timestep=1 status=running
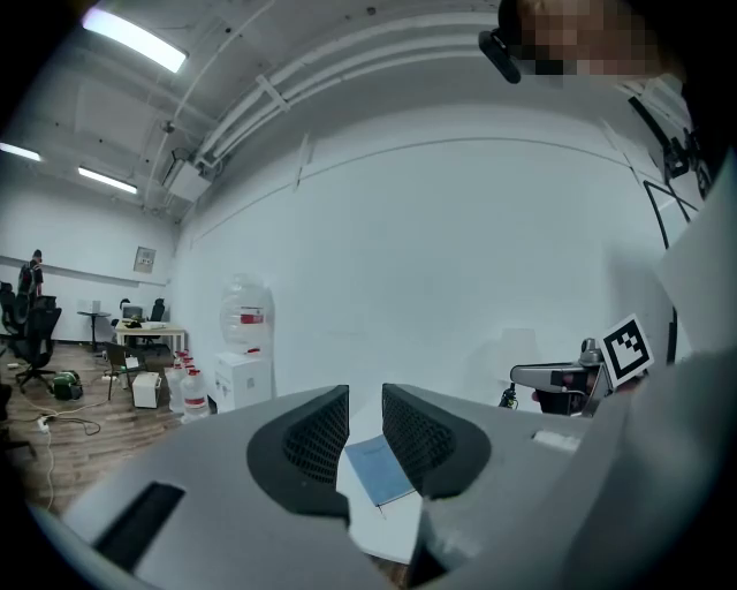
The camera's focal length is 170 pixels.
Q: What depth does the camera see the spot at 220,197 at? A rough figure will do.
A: 197cm
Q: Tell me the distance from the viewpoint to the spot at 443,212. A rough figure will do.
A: 75cm
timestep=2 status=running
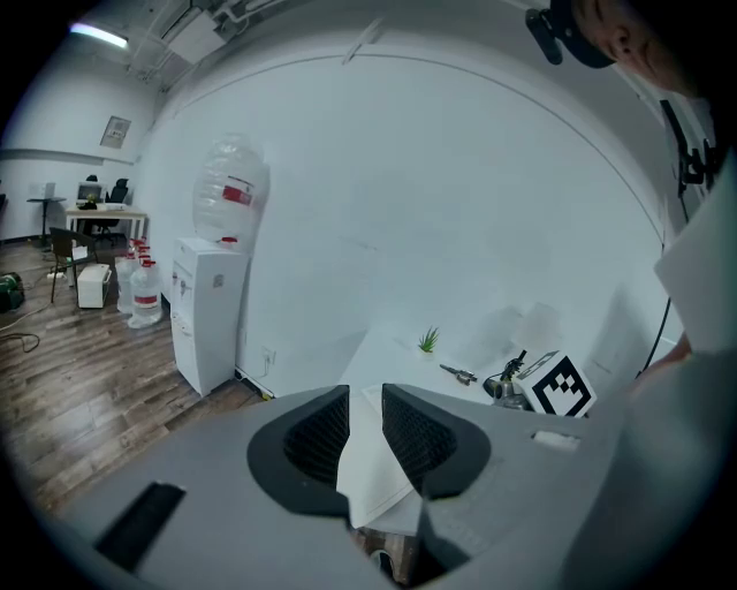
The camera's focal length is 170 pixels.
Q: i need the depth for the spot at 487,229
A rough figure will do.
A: 57cm
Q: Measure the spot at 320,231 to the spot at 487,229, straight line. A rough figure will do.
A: 68cm
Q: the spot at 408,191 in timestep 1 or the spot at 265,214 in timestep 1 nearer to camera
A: The spot at 408,191 in timestep 1
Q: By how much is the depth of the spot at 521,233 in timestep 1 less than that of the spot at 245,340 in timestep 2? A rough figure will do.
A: 29cm
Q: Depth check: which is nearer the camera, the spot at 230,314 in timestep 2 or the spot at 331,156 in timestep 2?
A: The spot at 331,156 in timestep 2
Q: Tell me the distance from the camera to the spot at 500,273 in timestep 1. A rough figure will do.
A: 63cm
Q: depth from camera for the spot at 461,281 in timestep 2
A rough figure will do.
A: 62cm
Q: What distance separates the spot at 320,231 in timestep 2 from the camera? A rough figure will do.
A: 71cm
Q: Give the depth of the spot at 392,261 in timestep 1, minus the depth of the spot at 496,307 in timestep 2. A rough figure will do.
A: 21cm
